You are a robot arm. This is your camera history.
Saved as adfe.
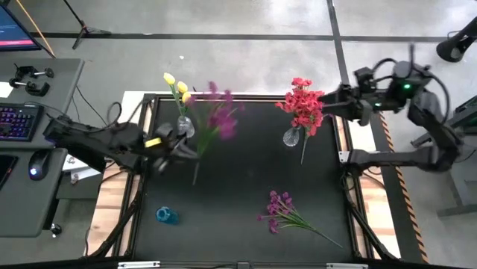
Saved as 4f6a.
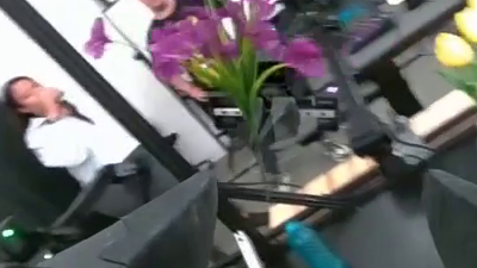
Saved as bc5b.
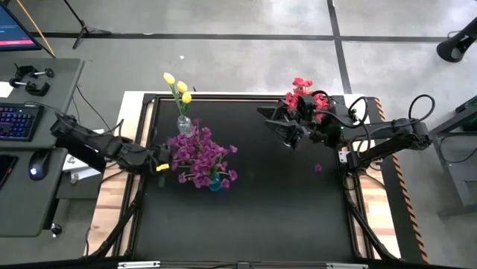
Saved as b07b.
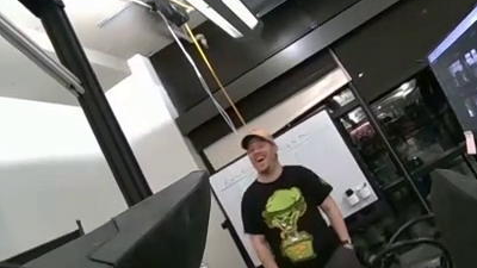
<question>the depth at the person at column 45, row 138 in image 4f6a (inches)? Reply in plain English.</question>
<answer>Roughly 89.3in.</answer>
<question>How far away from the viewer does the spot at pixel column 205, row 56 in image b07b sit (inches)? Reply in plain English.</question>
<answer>That's 143.7in.</answer>
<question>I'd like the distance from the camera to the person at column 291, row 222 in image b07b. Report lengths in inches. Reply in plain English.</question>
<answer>The camera is 84.1in from the person at column 291, row 222 in image b07b.</answer>
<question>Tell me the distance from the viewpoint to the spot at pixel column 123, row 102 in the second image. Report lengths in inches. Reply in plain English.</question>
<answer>Maybe 30.5in.</answer>
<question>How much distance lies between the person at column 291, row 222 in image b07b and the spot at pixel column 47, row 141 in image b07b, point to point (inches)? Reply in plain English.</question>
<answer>Close to 71.3in.</answer>
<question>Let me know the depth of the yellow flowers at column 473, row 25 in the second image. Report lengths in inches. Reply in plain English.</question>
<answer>I'd estimate 18.1in.</answer>
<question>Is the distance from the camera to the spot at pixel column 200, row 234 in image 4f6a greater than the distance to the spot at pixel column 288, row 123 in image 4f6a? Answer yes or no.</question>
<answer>No</answer>
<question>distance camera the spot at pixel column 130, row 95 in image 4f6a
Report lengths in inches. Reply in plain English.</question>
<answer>Roughly 148.9in from the viewpoint.</answer>
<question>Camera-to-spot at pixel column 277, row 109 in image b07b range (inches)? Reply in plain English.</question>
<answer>Roughly 138.9in.</answer>
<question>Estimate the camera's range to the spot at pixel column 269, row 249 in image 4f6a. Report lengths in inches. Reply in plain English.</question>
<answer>Close to 36.0in.</answer>
